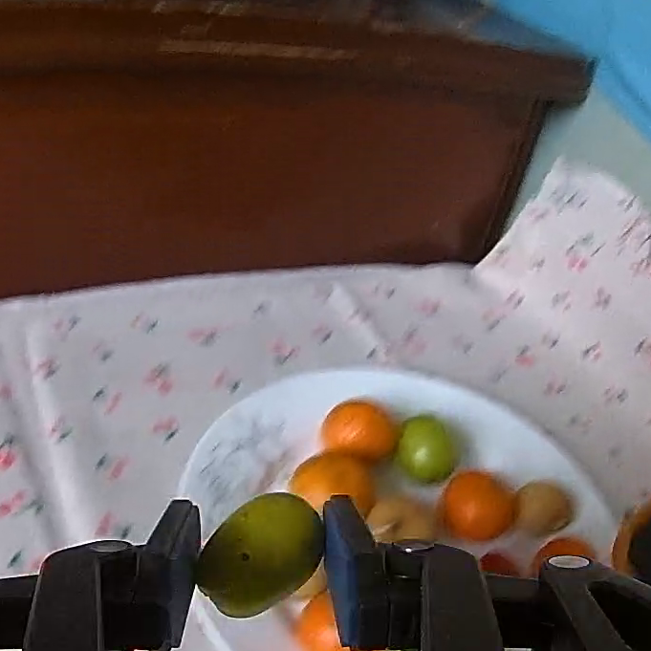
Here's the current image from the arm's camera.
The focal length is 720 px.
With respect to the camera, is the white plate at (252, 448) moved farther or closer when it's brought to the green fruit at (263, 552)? closer
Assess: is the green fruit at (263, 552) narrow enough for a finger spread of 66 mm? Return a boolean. true
